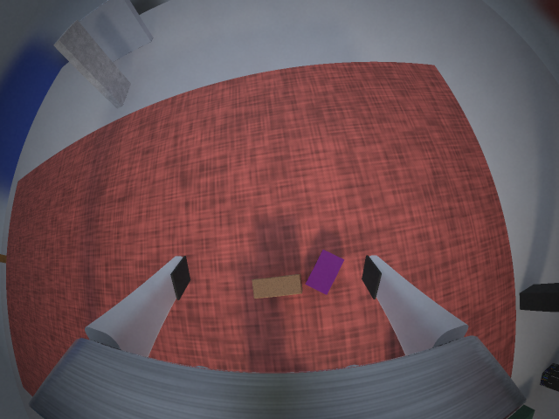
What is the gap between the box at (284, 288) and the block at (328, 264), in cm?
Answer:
0.4
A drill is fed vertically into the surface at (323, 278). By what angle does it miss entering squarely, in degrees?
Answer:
0
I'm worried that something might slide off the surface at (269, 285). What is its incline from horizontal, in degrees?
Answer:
0
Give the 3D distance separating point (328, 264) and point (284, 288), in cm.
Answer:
6.1
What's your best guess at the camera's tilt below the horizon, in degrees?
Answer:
73
